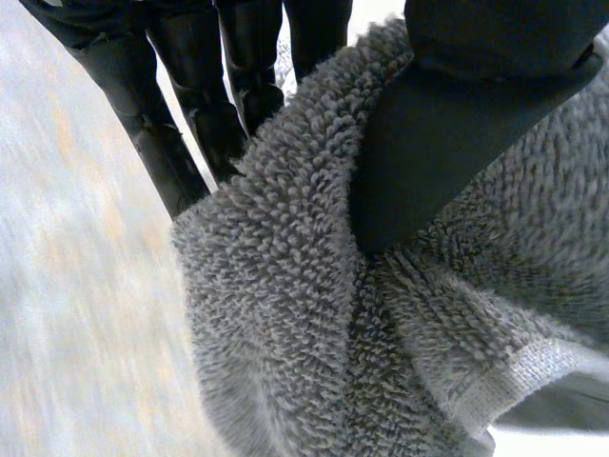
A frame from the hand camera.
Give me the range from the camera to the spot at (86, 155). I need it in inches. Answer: 23.5 inches.
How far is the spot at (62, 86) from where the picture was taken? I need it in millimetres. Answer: 609 millimetres.
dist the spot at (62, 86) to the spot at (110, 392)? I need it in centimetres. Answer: 49.4 centimetres.
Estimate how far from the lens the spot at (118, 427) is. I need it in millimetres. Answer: 537 millimetres.
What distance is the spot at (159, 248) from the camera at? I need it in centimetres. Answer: 59.6 centimetres.
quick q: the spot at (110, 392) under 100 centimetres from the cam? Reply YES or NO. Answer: YES.
